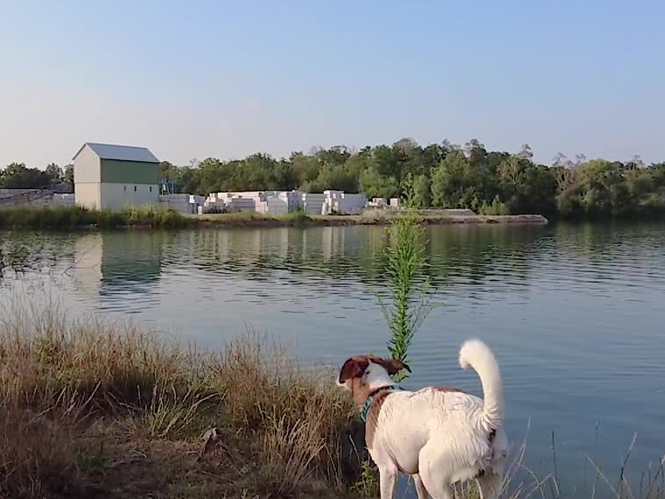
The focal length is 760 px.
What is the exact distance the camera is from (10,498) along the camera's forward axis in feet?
15.8

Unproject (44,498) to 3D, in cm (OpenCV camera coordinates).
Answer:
(-173, 150, 481)

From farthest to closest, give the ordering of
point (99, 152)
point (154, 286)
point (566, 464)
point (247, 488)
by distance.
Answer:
point (99, 152), point (154, 286), point (566, 464), point (247, 488)

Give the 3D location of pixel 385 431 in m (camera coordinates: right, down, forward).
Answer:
(0.33, 1.14, 4.78)

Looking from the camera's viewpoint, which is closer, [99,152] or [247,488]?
[247,488]

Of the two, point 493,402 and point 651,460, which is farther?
point 651,460

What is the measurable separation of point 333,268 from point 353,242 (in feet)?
64.5

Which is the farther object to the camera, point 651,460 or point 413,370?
point 413,370

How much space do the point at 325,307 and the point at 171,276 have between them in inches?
438

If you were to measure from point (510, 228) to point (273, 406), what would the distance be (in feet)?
242

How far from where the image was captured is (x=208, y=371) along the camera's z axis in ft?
27.6

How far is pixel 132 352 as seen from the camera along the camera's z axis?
26.7 ft

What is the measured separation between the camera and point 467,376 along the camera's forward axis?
474 inches

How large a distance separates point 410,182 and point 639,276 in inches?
1001

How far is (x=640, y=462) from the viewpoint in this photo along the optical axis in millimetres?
8480

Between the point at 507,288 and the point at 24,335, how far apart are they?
63.7 ft

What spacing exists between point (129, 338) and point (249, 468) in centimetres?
330

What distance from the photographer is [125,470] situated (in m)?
5.58

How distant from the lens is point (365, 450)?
679 cm

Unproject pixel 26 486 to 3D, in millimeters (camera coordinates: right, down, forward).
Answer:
(-1871, 1459, 4919)

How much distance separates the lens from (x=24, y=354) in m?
7.61

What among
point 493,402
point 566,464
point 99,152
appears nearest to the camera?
point 493,402

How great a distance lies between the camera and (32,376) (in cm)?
685
